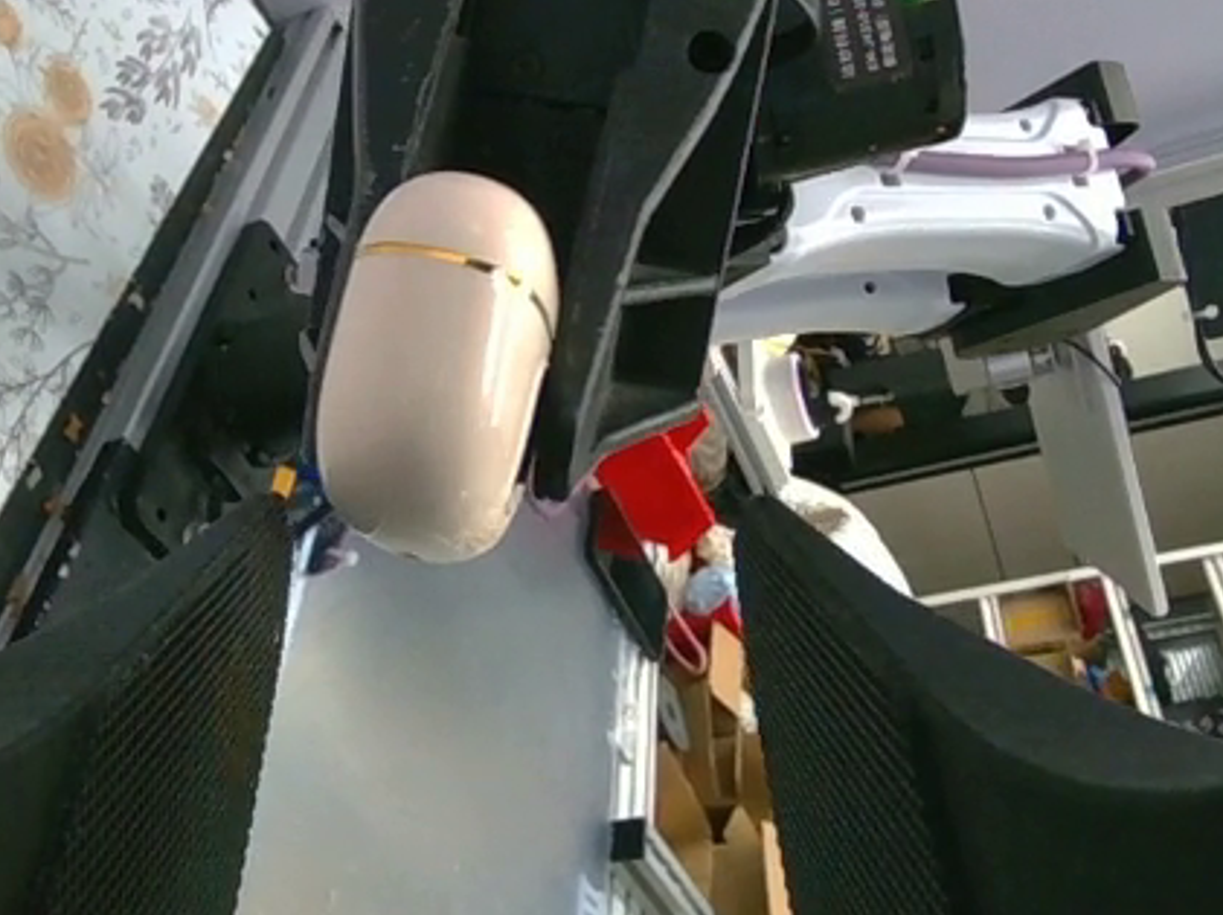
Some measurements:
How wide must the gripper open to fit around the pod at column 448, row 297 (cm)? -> 2.3 cm wide.
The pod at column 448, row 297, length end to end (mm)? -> 43 mm end to end.
